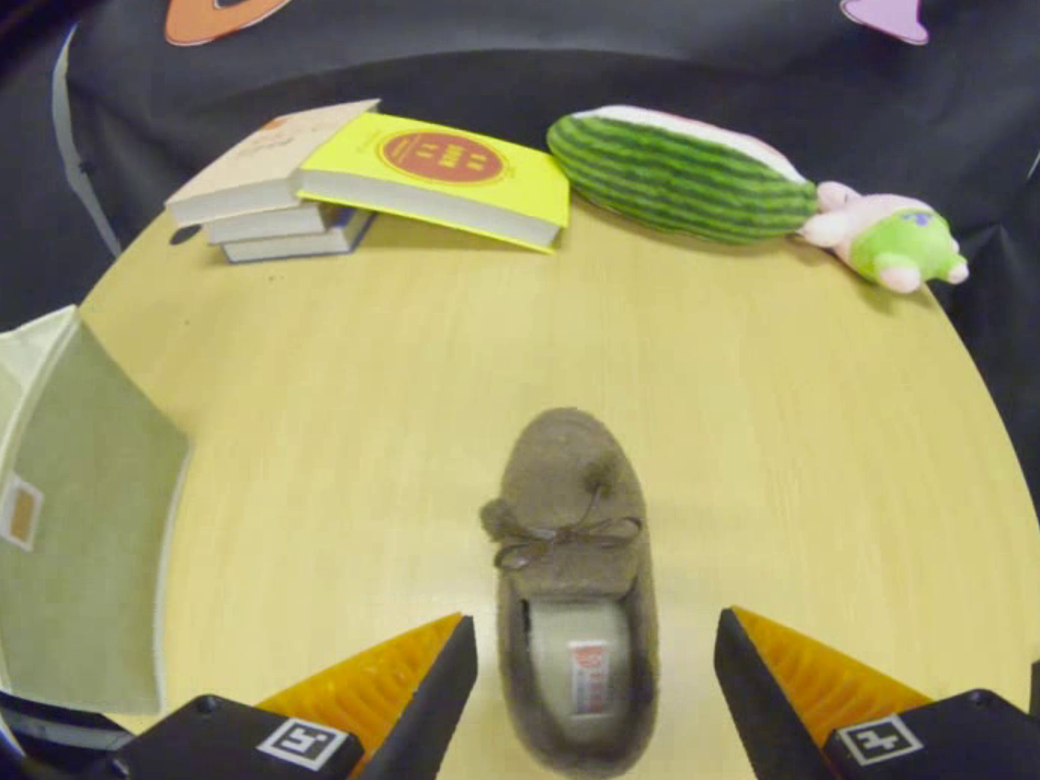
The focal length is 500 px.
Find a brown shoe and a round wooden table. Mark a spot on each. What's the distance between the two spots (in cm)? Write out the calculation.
Brown shoe: at (575, 588), depth ≈ 21.0 cm
Round wooden table: at (820, 452), depth ≈ 36.1 cm
Offset across the image ≈ 19.6 cm
Depth offset = 36.1 - 21.0 = 15.1 cm
Distance = √(offset across the image² + depth offset²) = √(19.6² + 15.1²) = 24.7 cm
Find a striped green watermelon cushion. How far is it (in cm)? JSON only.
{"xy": [677, 173], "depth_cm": 40.4}
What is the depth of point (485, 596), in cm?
28.8
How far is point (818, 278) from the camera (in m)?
0.476
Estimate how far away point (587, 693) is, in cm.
19.3
